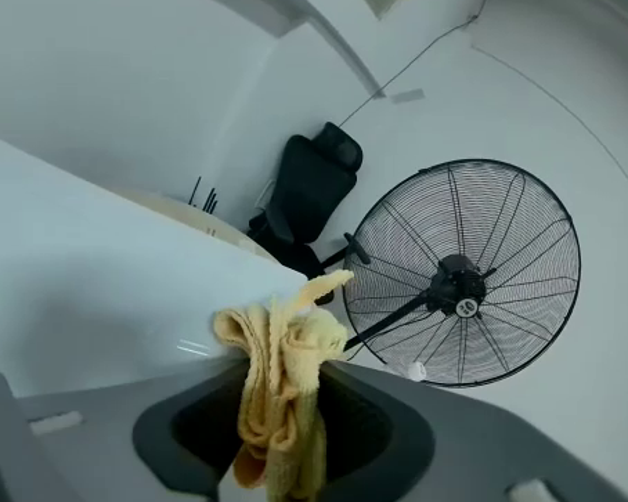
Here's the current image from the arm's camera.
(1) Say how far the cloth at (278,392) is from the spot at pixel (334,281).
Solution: From the cloth at (278,392) to the spot at pixel (334,281) it is 6.3 centimeters.
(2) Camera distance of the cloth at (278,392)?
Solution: The z-distance from the camera to the cloth at (278,392) is 7.7 centimeters.
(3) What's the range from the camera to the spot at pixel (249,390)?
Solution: The z-distance from the camera to the spot at pixel (249,390) is 7.8 centimeters.
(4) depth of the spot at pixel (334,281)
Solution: The scene depth at the spot at pixel (334,281) is 11.5 centimeters.
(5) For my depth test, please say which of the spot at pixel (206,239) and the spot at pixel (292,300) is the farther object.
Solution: Ranking the spot at pixel (206,239) and the spot at pixel (292,300) by depth, the farther comes out as the spot at pixel (206,239).
